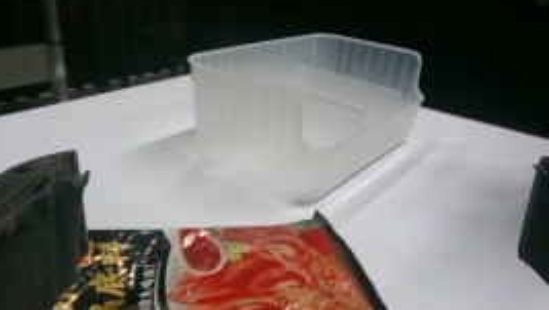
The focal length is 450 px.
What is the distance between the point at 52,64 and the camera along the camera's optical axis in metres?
1.79

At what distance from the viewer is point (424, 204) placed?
0.38m

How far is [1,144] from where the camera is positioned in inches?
15.79

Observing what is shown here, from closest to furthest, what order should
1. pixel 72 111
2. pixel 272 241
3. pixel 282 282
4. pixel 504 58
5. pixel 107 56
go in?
pixel 282 282
pixel 272 241
pixel 72 111
pixel 504 58
pixel 107 56

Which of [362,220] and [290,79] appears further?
[290,79]

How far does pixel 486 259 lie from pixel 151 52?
2.72 metres

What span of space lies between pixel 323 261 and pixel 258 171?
0.467ft

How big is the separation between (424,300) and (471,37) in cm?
68.7

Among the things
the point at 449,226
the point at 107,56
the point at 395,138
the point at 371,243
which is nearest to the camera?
the point at 371,243

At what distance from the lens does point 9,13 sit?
6.027 feet

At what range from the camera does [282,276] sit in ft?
0.72

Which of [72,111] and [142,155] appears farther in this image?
[72,111]

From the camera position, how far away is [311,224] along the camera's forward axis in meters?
0.27

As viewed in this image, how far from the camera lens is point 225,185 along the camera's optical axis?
1.216 feet

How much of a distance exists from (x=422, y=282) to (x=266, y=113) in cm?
15.6

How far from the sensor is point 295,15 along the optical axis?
1271 millimetres

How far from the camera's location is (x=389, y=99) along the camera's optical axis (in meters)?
0.50

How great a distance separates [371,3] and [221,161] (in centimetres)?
79.0

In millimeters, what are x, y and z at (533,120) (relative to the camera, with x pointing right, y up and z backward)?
(419, 57, -731)

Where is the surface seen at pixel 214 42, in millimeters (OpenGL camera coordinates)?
(-218, 412, -1621)

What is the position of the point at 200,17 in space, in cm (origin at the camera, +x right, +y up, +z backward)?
(-27.7, 51.5, -165.9)

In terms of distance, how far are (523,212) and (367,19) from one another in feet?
2.53

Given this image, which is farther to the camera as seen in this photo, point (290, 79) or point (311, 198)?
point (290, 79)
